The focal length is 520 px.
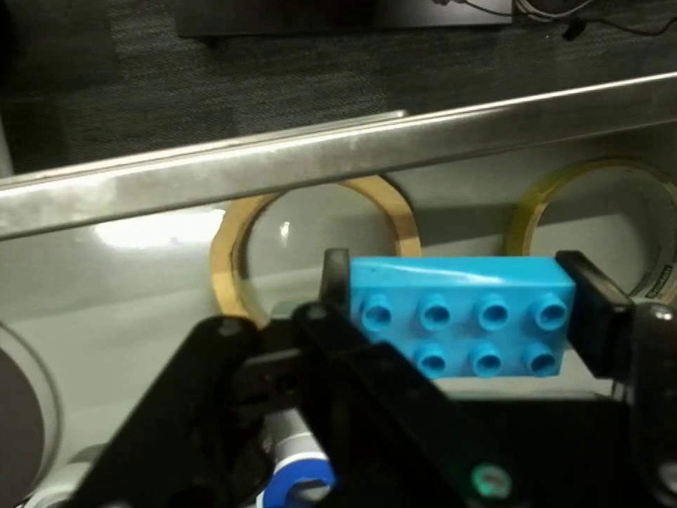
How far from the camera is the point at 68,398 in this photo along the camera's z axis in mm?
257

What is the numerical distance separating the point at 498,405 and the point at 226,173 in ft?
0.338

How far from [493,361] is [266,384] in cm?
7.2

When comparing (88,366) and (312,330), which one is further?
(88,366)

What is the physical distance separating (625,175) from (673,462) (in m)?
0.206

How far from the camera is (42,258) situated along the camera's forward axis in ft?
0.805

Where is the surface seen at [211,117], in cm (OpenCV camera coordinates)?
(-26.8, -28.9, 110.9)

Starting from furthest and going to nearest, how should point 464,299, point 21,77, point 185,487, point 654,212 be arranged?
point 21,77, point 654,212, point 464,299, point 185,487

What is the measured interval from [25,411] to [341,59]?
974mm

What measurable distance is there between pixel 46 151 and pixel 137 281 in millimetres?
1037

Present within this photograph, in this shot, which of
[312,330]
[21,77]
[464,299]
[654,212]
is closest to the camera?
[312,330]

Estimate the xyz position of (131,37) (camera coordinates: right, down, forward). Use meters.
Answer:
(-0.424, -0.446, 1.088)

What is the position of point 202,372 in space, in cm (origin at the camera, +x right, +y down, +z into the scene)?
(-2.6, 2.3, 10.0)

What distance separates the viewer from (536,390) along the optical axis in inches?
10.92

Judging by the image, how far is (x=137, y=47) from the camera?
1091mm

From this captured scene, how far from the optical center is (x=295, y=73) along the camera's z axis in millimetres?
1092

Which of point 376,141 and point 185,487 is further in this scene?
point 376,141

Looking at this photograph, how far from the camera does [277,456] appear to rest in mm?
227

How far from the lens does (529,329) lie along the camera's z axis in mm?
148

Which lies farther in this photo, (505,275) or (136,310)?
(136,310)

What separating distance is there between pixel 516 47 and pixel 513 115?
1.050 m

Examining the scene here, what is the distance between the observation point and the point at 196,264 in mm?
248

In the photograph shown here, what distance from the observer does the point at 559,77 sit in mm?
1089
